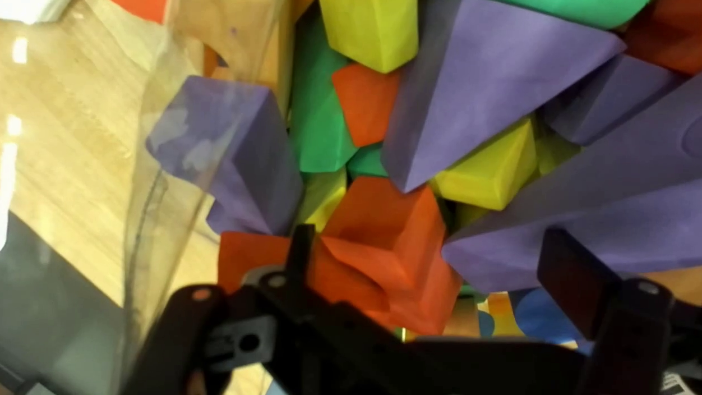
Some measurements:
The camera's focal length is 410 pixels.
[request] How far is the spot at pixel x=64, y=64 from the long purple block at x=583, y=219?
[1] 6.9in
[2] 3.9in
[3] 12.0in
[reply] 3
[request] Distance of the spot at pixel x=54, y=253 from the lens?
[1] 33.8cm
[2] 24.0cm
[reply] 1
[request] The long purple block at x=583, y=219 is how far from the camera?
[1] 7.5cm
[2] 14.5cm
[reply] 2
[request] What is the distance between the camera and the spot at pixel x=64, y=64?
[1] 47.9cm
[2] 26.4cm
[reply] 2
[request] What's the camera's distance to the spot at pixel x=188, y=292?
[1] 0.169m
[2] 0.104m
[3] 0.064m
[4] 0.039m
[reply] 2
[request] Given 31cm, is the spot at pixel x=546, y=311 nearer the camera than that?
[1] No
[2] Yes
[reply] 2
